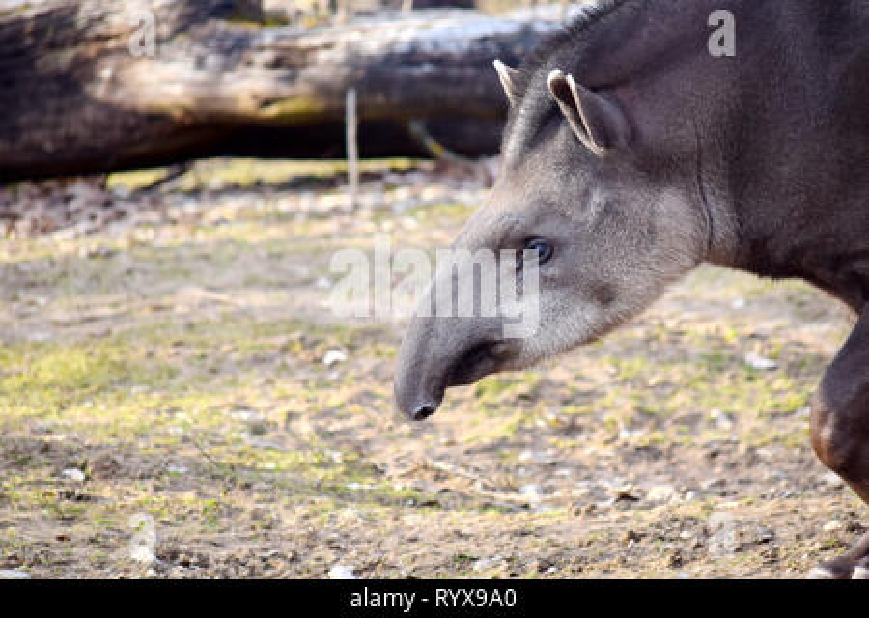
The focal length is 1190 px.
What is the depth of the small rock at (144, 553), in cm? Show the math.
Edge pixels: (129, 555), (156, 555)
True size ≈ 9.7 cm
Size in the image = 156 − 129 = 27 px
Distance = focal length × true size ÷ size in the image = 1190 × 9.7 ÷ 27 = 427.5 cm
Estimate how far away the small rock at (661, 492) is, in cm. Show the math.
Edge pixels: (646, 493), (677, 493)
True size ≈ 13.9 cm
Size in the image = 677 − 646 = 31 px
Distance = focal length × true size ÷ size in the image = 1190 × 13.9 ÷ 31 = 533.6 cm
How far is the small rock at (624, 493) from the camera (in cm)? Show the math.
Edge pixels: (611, 494), (640, 494)
True size ≈ 13.1 cm
Size in the image = 640 − 611 = 29 px
Distance = focal length × true size ÷ size in the image = 1190 × 13.1 ÷ 29 = 537.6 cm
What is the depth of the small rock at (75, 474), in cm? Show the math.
Edge pixels: (61, 471), (86, 477)
True size ≈ 11.2 cm
Size in the image = √((86 − 61)² + (477 − 471)²) = 26 px
Distance = focal length × true size ÷ size in the image = 1190 × 11.2 ÷ 26 = 512.6 cm
